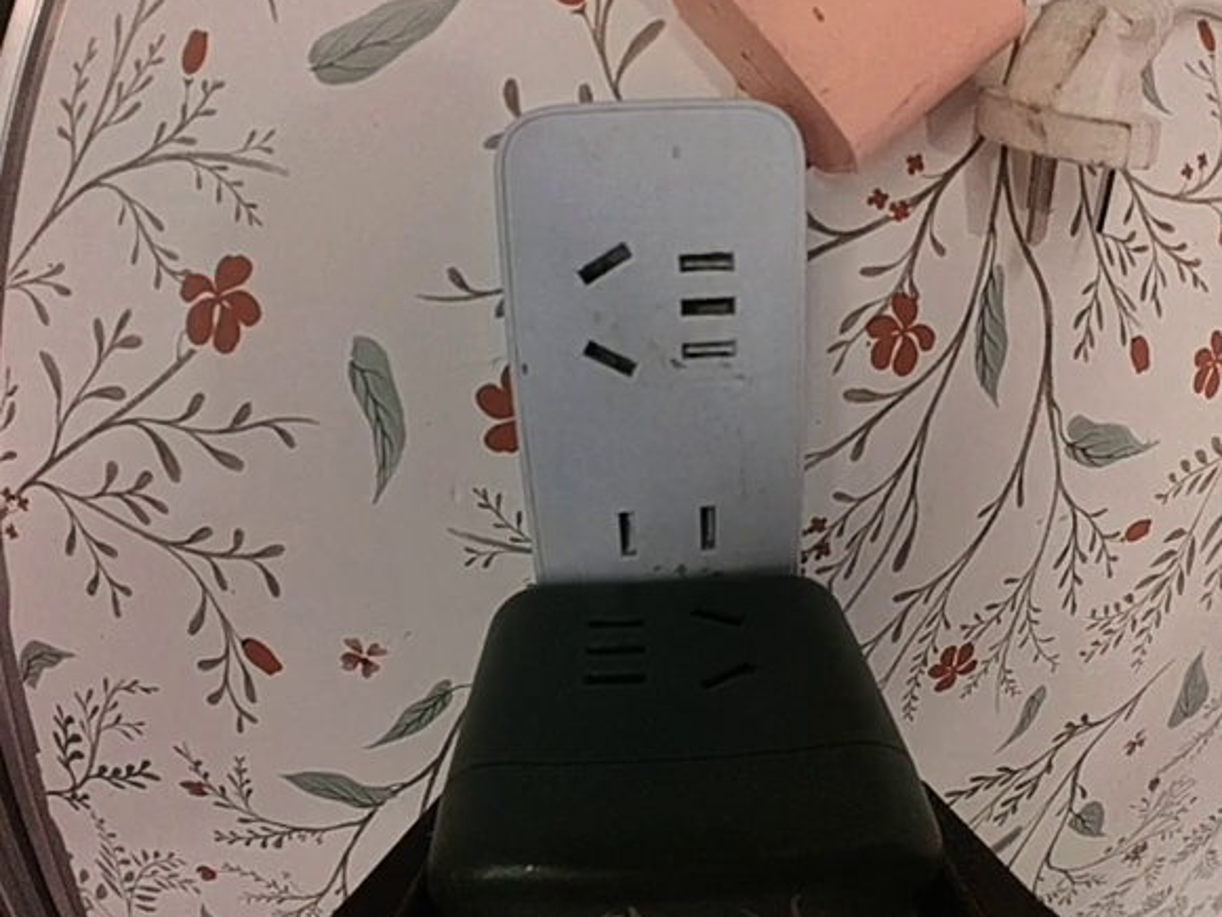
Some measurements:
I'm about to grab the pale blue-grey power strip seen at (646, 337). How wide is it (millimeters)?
Probably around 43 mm.
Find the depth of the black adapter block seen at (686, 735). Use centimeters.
Estimated at 7.9 cm.
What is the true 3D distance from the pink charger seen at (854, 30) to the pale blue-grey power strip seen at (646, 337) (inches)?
I'd say 2.2 in.
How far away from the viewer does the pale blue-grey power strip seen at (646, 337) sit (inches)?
Its depth is about 4.0 in.
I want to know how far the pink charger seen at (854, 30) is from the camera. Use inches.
3.5 in, roughly.
